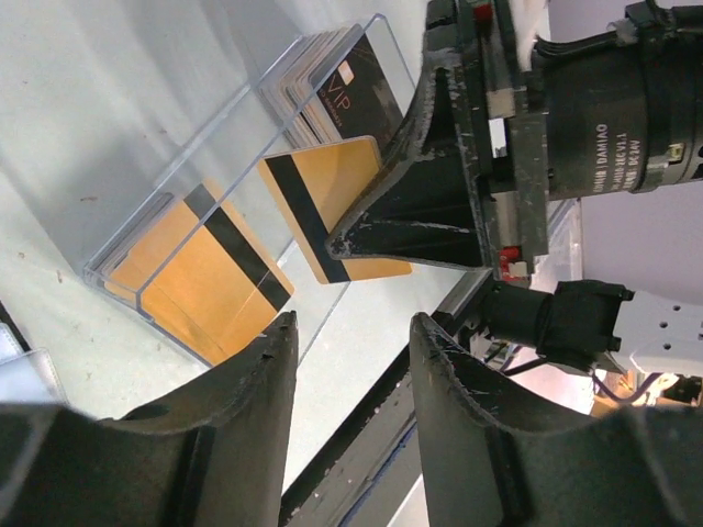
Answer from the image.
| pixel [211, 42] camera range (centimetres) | 24.9 |
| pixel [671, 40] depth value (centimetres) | 14.6 |
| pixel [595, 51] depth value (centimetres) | 15.5 |
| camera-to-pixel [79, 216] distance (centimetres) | 21.4 |
